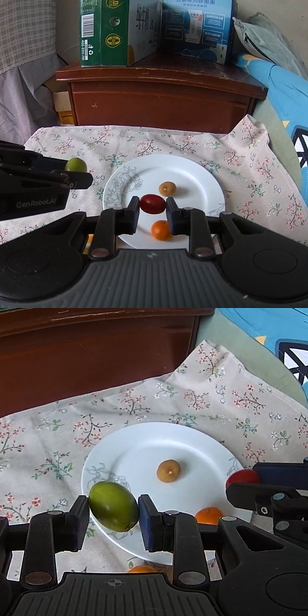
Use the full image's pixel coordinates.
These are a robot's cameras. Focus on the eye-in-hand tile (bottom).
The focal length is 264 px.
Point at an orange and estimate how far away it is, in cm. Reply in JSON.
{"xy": [208, 515], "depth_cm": 24.5}
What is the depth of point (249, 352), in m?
0.37
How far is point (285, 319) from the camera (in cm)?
29.0
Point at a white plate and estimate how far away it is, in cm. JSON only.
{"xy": [150, 448], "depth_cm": 34.6}
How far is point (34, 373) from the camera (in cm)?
34.3
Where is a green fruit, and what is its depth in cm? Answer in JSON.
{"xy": [113, 506], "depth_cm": 14.0}
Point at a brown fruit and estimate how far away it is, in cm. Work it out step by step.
Location: (168, 471)
Edges: (163, 482), (174, 460)
Size in pixels = √((174 - 163)² + (482 - 460)²) = 25 px
Real size ≈ 2.8 cm
Distance = focal length × real size / size in pixels = 264 × 2.8 / 25 = 29.6 cm
